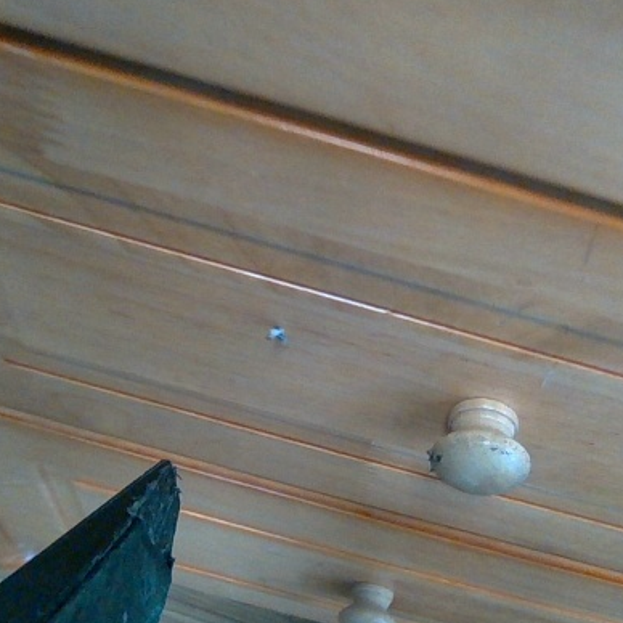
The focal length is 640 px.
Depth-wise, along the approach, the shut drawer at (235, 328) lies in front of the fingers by 0.07 metres.
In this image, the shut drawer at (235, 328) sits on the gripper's left.
